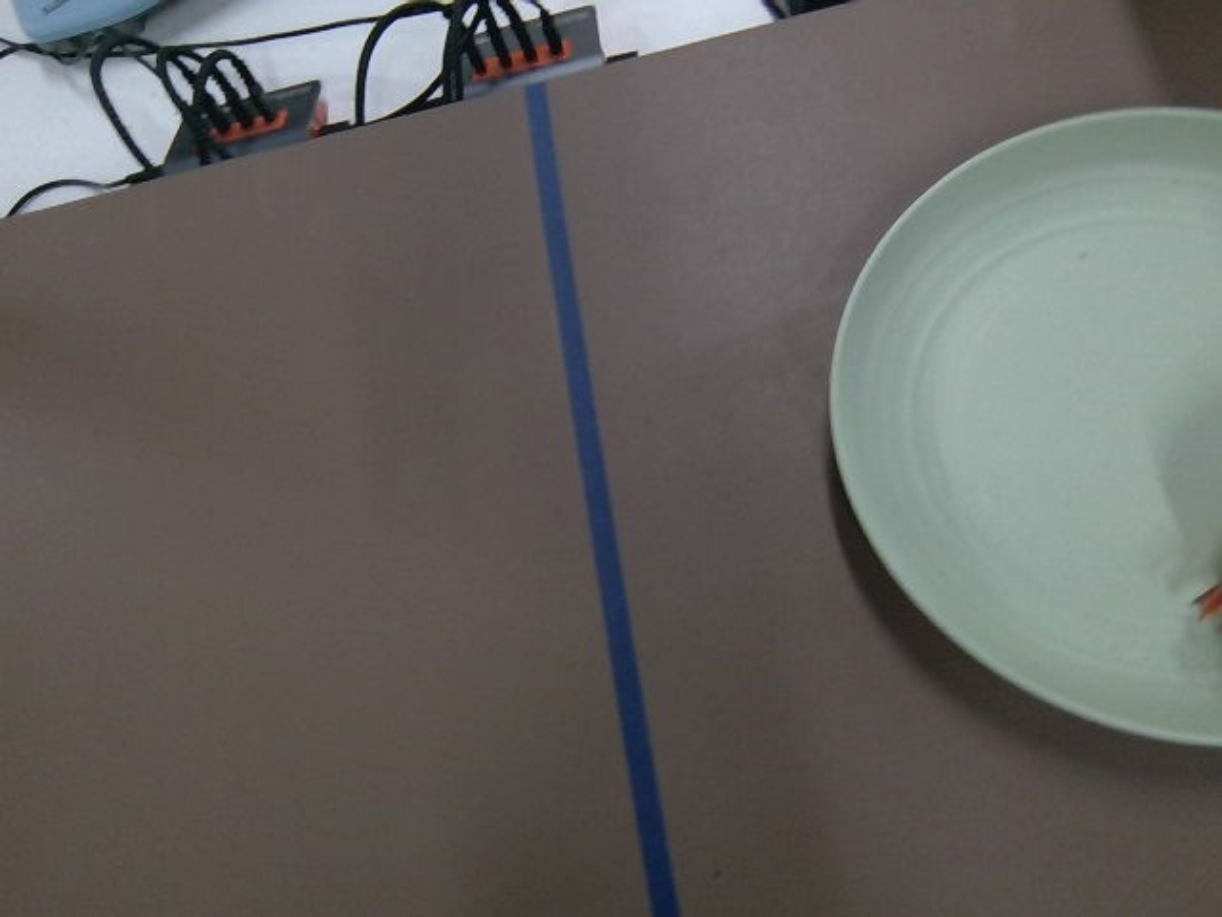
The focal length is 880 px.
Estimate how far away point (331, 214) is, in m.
0.404
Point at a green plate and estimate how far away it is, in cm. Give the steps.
Pixel: (1028, 358)
Edges: (1026, 134), (1026, 688)
Size in pixels = 688 - 134 = 554 px
True size ≈ 19.9 cm
Depth = focal length × true size / size in pixels = 880 × 19.9 / 554 = 31.6 cm
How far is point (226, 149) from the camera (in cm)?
51.1
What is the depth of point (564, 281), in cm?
37.6
